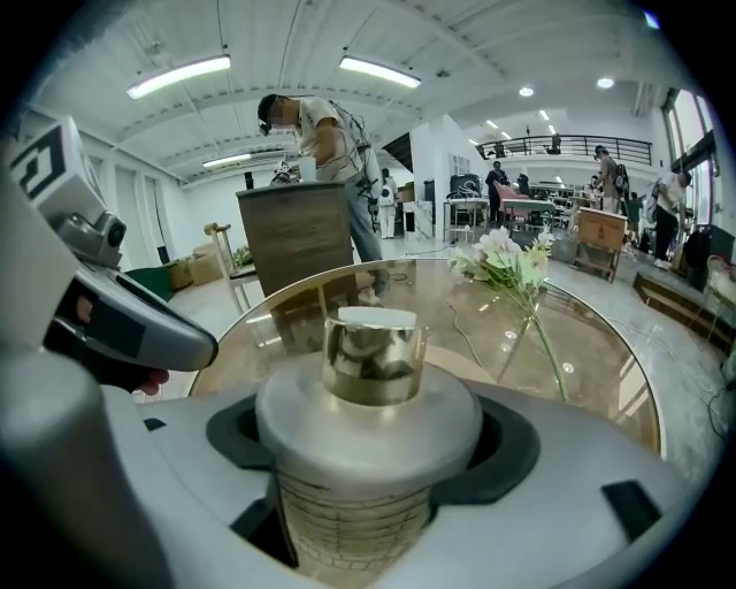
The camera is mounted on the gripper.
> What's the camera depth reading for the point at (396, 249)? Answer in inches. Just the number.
107.2
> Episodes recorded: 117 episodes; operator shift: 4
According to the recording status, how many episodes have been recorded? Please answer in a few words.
117 episodes
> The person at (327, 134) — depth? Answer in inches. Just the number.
32.1
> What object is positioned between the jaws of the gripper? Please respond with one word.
Bottle
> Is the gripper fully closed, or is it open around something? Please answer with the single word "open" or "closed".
Open
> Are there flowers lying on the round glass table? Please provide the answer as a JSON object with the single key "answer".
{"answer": "yes"}
